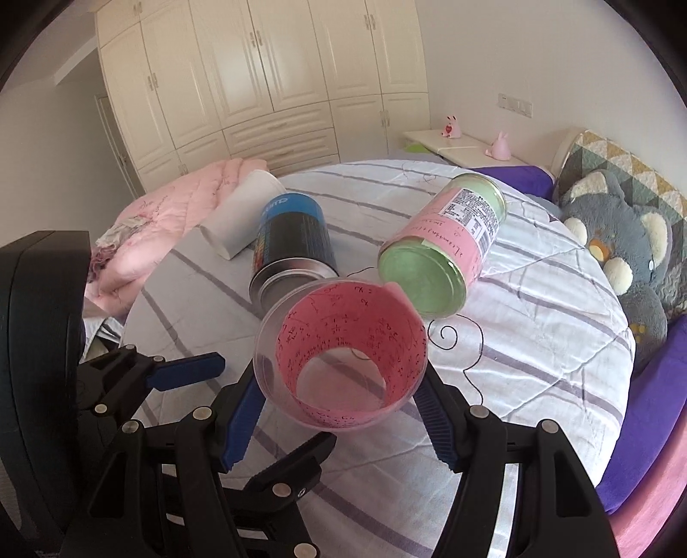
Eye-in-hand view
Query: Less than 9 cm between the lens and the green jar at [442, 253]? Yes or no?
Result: no
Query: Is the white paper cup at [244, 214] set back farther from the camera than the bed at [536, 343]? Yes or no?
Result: yes
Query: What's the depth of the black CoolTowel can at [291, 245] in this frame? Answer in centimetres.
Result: 17.4 cm
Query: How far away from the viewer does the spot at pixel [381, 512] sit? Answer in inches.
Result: 4.0 in
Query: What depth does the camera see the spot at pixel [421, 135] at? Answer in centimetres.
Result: 142.9 cm
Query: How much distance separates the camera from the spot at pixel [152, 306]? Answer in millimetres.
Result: 248 mm
